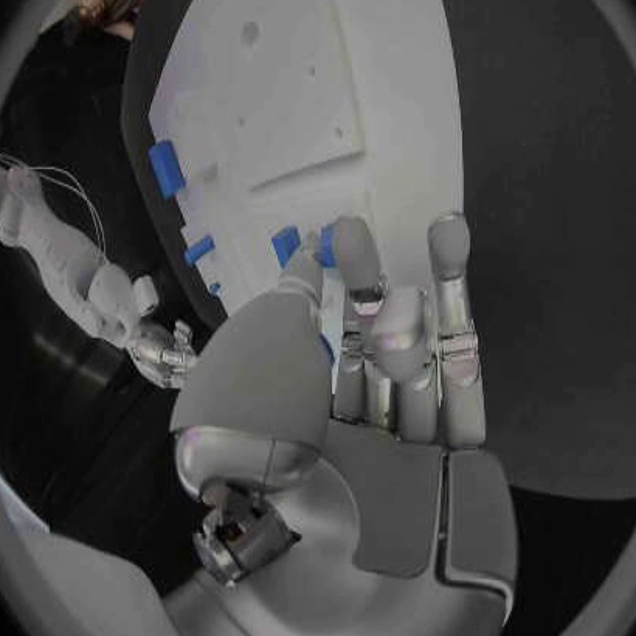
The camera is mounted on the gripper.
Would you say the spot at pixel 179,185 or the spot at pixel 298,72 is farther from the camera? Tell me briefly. I think the spot at pixel 179,185.
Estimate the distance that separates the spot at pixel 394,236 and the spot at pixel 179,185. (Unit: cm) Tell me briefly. About 27.7 cm.
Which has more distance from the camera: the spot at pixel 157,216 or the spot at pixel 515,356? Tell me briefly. The farther one is the spot at pixel 157,216.
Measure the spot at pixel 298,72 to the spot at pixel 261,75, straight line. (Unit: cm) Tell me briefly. About 3.3 cm apart.
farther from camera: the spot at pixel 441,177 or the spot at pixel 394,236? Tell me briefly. The spot at pixel 394,236.
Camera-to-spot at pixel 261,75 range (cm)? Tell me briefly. Close to 10.6 cm.
